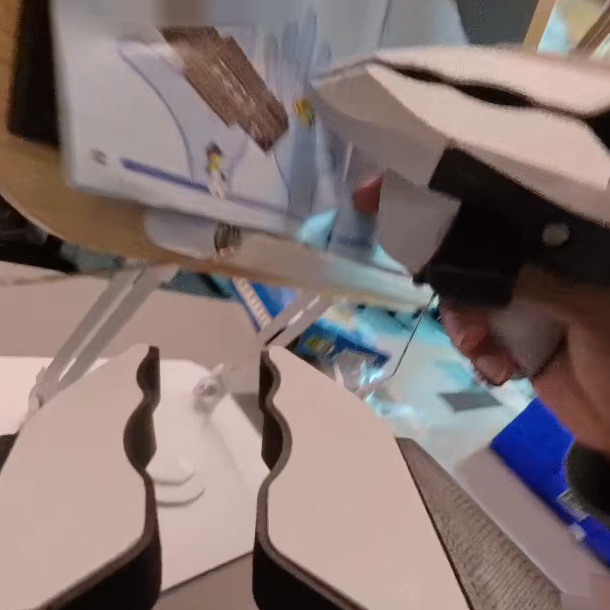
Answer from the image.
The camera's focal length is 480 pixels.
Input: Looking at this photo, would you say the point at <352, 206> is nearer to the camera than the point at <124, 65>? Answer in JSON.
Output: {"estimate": false}
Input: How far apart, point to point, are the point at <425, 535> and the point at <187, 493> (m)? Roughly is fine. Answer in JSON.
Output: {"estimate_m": 0.23}
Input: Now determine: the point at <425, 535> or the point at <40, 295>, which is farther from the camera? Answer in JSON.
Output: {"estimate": "point at <40, 295>"}
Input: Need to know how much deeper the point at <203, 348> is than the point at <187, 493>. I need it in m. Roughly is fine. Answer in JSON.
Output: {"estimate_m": 0.18}
